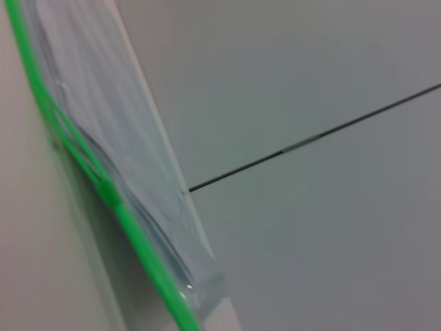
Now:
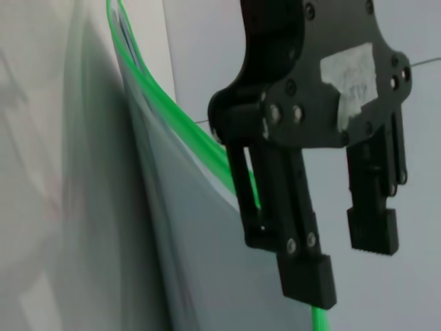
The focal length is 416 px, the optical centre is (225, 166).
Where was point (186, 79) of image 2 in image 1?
out of view
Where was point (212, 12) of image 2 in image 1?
out of view
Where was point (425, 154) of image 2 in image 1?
out of view
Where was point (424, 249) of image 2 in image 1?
out of view
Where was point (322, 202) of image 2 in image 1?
out of view
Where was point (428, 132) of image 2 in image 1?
out of view
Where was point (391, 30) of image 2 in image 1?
out of view
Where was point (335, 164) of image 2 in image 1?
out of view
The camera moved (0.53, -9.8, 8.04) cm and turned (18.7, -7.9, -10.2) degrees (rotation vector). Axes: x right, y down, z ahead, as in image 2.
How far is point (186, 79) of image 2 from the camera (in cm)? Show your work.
In image 1: out of view, so can't triangulate
Estimated depth ≈ 59.4 cm
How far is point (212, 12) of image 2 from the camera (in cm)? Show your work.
In image 1: out of view, so can't triangulate
Estimated depth ≈ 57.7 cm
